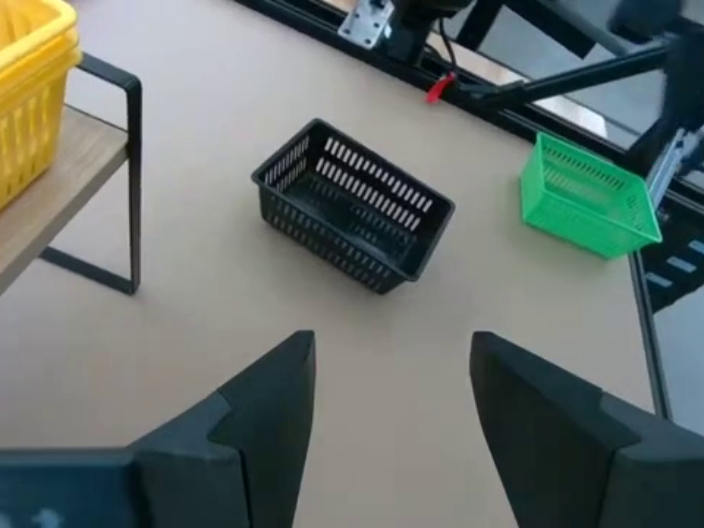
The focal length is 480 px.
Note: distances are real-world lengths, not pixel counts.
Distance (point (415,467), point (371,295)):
147mm
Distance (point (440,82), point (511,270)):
284mm
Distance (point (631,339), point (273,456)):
539mm
